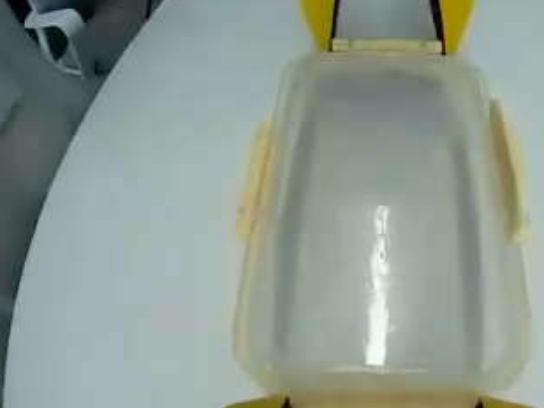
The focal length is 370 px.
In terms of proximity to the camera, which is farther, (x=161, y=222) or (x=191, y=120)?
(x=191, y=120)

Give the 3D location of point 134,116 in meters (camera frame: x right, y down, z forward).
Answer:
(-0.120, -0.072, 0.296)

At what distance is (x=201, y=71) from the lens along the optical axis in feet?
1.003

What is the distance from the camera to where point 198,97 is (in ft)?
0.949

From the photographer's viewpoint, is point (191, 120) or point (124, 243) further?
point (191, 120)

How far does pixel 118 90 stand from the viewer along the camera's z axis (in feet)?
1.054

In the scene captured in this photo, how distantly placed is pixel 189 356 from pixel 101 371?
2.62 inches

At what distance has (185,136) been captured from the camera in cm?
27.0

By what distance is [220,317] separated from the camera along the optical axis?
0.200 metres

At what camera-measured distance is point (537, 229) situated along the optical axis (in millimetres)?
181

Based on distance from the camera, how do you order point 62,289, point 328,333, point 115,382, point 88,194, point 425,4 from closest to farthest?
point 328,333 → point 115,382 → point 62,289 → point 88,194 → point 425,4

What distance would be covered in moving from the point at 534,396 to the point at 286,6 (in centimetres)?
38.2

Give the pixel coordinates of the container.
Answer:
[381, 236]

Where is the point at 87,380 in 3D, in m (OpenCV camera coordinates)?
(-0.127, 0.107, 0.199)

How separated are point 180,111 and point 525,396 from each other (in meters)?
0.304

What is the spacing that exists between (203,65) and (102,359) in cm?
24.2

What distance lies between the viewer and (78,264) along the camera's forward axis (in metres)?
0.239

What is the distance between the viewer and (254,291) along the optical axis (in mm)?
159
